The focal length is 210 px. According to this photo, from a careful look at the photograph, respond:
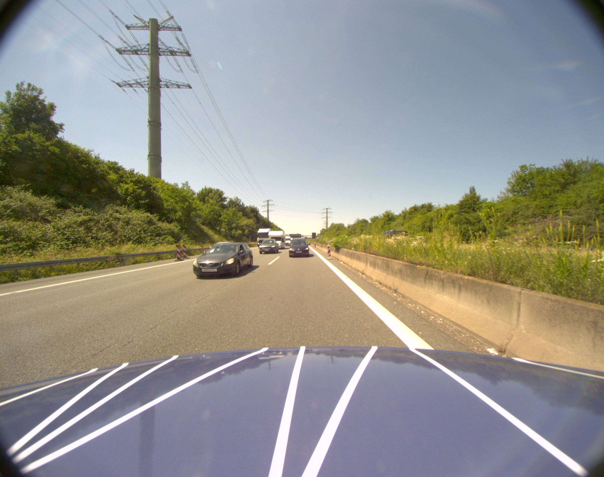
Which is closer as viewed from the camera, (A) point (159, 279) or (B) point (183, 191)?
(A) point (159, 279)

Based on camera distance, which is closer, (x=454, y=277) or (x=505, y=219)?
(x=454, y=277)

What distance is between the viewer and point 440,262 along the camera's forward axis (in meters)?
5.02

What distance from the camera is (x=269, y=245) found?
23813mm

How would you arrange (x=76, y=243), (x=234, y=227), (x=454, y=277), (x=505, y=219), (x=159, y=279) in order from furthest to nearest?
1. (x=234, y=227)
2. (x=505, y=219)
3. (x=76, y=243)
4. (x=159, y=279)
5. (x=454, y=277)

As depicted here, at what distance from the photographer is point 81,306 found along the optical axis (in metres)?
5.76

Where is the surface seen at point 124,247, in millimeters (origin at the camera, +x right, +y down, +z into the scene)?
(-14946, 550, 17736)

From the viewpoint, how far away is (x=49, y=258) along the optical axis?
1124cm

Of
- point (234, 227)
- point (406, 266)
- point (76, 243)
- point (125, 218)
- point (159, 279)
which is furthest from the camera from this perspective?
point (234, 227)

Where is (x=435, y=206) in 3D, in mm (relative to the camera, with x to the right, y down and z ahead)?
(29487, -7634, 47124)

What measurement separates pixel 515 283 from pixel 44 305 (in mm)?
10852

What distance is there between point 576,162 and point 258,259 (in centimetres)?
3663

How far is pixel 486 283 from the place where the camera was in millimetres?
3483

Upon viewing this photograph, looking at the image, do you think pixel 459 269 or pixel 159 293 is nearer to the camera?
pixel 459 269

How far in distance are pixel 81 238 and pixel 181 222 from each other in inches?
690

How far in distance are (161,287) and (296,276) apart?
5245 millimetres

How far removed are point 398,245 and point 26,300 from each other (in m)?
11.8

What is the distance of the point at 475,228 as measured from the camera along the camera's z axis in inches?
1198

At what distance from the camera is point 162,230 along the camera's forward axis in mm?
26044

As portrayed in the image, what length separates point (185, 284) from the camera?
819 centimetres

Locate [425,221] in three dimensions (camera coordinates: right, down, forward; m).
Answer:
(26.28, -4.11, 45.59)

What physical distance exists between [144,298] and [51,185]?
23017mm

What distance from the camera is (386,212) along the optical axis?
244 ft
